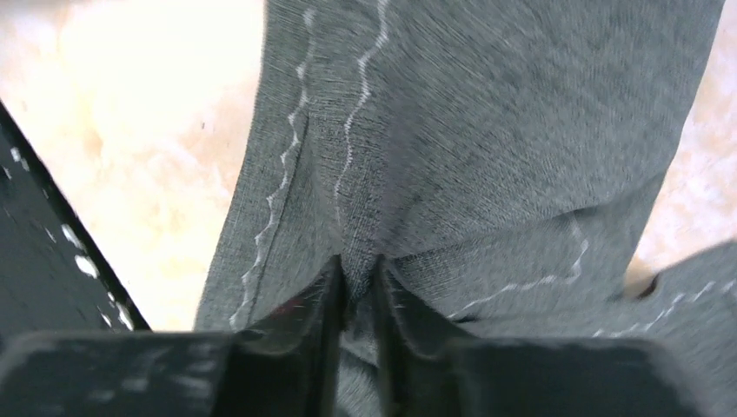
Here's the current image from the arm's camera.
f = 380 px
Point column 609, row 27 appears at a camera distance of 7.0 in.
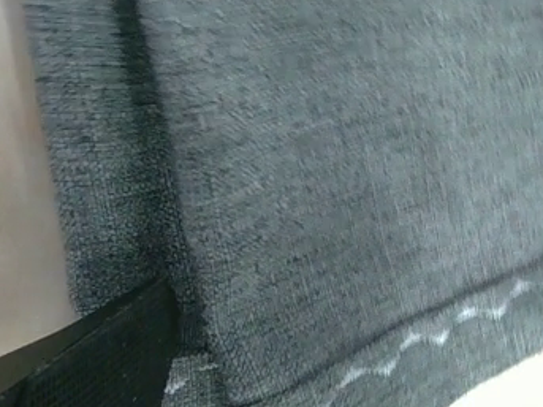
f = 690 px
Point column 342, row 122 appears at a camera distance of 6.3 in.
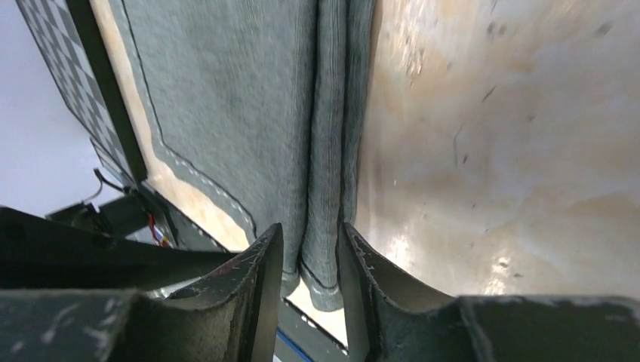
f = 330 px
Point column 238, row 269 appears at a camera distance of 3.5 in.
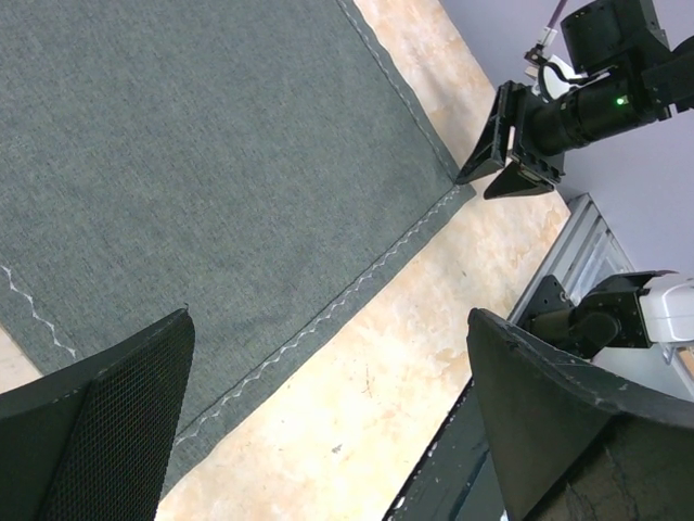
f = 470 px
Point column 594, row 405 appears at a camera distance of 3.1 in.
